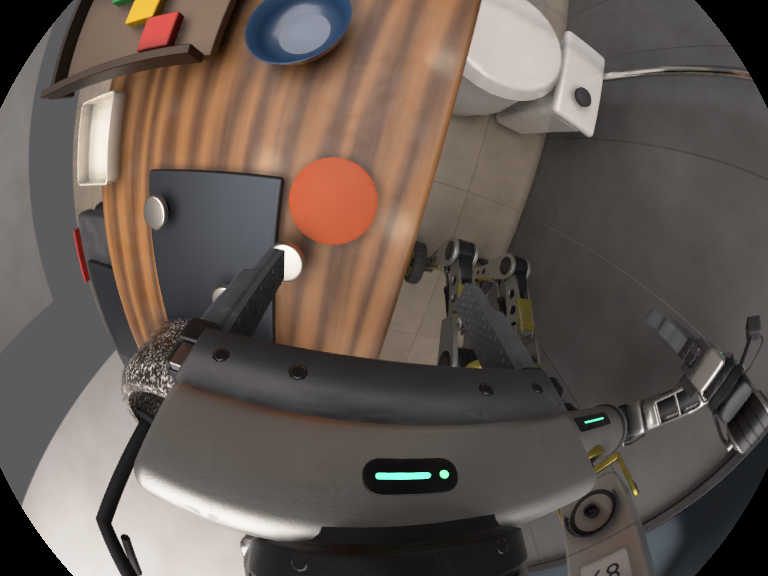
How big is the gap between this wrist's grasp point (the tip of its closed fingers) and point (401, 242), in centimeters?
18.5

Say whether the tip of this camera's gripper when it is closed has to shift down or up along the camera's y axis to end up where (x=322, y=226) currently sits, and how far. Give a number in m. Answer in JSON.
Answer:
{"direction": "up", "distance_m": 0.071}

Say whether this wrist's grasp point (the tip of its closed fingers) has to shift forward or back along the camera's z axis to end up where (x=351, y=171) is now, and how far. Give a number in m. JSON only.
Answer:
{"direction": "forward", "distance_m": 0.120}

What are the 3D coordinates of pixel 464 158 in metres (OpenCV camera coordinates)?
(0.388, -0.624, 1.081)

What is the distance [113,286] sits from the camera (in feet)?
1.108

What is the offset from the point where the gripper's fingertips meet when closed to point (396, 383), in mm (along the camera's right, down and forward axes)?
(8, 28, -92)

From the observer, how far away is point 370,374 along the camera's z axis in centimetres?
6.1

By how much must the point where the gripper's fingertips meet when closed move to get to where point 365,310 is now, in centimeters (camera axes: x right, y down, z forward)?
(-2.2, 3.8, 22.4)

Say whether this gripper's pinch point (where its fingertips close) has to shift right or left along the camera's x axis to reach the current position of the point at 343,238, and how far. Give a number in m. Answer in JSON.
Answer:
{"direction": "left", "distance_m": 0.045}

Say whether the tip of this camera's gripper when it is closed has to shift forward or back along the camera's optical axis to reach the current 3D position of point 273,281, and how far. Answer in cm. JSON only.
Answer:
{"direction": "back", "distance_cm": 2.6}

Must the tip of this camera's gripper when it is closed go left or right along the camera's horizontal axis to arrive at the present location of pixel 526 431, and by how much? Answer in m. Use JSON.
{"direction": "right", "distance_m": 0.042}

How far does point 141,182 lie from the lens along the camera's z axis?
0.252 meters

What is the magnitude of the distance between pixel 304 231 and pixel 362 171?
0.339 ft

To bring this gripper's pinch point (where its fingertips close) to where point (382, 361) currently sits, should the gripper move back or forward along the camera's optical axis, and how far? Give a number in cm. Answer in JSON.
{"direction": "back", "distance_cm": 8.6}

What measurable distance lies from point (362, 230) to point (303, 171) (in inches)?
4.06

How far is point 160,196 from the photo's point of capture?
0.243 m

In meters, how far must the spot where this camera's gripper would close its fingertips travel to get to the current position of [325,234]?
0.181

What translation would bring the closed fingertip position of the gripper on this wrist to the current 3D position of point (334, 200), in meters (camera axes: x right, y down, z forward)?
(-0.054, -0.099, 0.136)

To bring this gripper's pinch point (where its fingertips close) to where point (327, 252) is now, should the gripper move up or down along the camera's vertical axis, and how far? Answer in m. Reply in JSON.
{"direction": "up", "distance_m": 0.042}

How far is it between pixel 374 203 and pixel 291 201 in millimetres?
102
